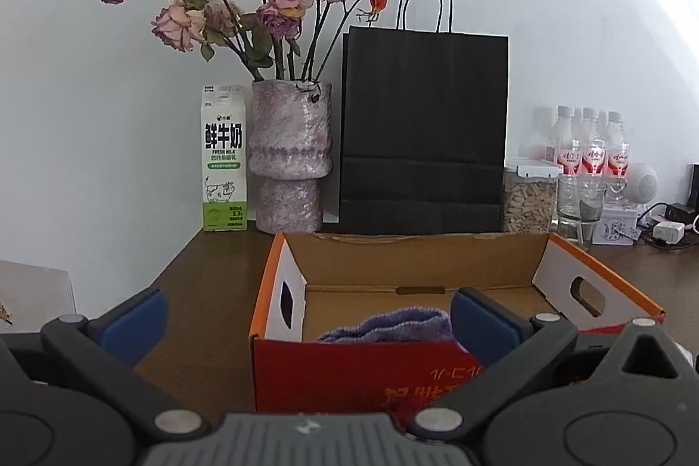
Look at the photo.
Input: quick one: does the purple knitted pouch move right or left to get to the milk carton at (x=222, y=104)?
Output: Left.
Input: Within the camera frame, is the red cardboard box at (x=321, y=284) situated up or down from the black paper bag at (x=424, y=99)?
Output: Down.
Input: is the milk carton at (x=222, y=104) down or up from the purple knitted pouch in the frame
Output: Up.
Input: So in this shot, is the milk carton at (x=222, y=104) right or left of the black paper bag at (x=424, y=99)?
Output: Left.
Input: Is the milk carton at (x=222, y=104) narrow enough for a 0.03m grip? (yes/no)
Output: No.
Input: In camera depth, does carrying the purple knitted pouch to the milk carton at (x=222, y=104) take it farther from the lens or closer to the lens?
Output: Farther.
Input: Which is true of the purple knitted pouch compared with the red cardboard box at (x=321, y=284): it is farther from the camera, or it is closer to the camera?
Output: Closer.
